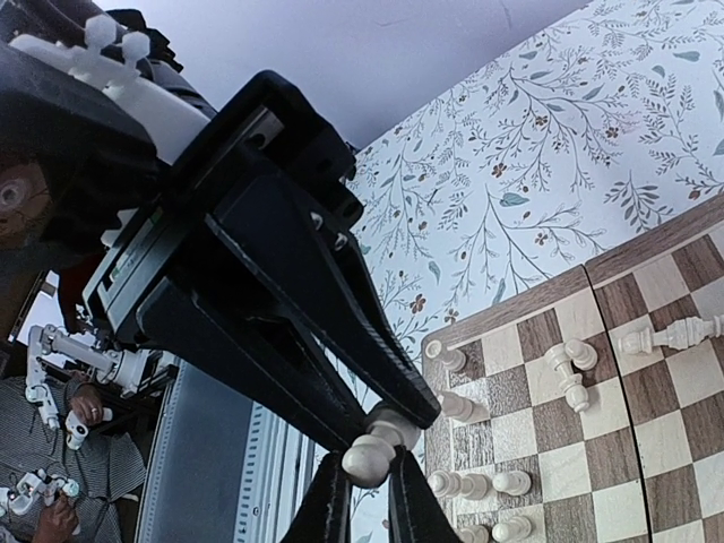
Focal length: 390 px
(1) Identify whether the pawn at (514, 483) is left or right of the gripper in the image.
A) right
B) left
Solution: A
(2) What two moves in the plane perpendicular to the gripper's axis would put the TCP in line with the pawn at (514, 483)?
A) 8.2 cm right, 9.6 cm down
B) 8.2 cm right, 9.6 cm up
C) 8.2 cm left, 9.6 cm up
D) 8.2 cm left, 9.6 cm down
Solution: A
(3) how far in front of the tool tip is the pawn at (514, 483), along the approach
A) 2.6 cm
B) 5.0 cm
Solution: B
